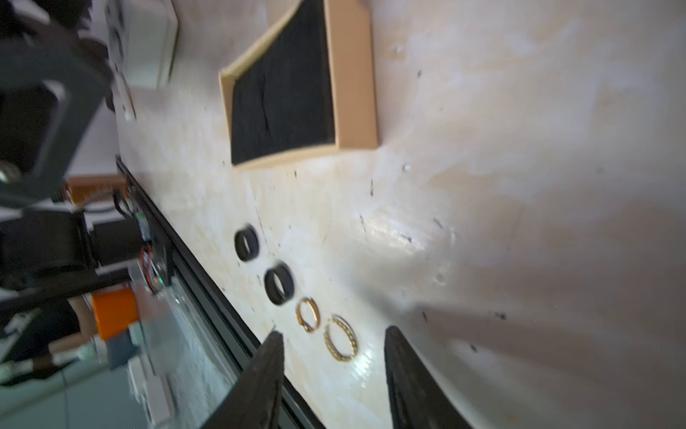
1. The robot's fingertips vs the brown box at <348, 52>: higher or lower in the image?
lower
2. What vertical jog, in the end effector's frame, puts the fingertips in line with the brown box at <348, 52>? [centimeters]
9.5 up
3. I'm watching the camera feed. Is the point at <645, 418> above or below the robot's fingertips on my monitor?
below
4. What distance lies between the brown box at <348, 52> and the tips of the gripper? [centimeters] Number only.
10.1
